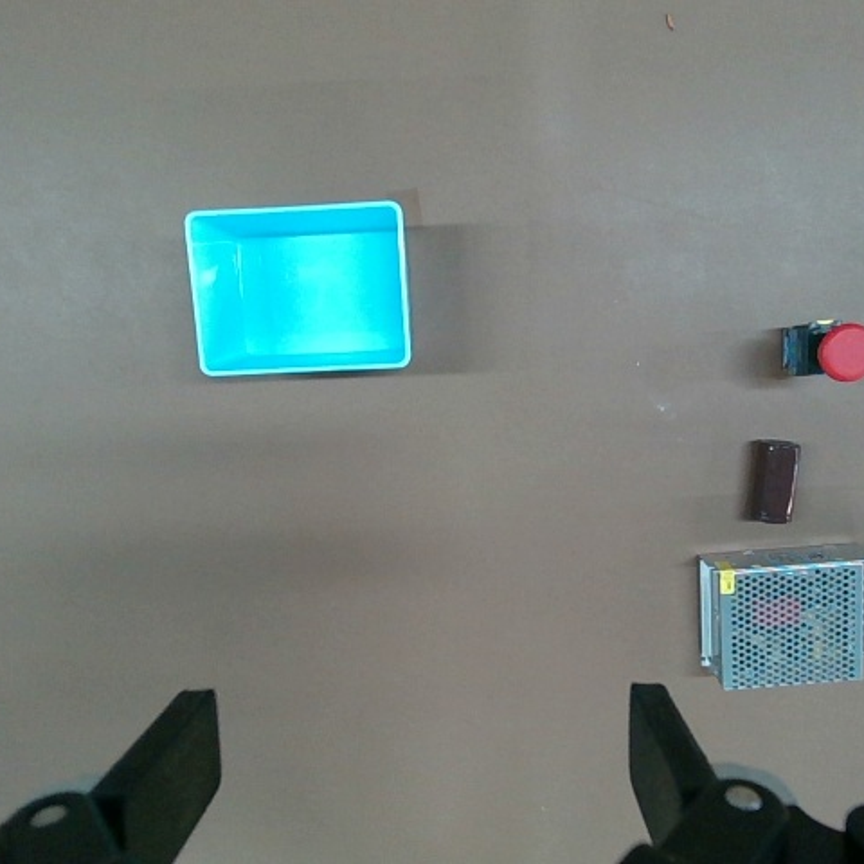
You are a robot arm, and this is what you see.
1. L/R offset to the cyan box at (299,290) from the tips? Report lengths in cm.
Probably 12.2 cm left.
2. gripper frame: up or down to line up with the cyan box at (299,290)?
The gripper should go up.
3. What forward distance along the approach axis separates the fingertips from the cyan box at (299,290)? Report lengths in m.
Close to 0.382 m.
